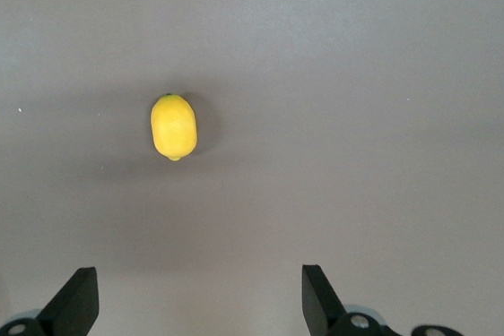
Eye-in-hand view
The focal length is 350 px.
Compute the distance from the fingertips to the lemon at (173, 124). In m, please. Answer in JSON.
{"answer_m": 0.302}

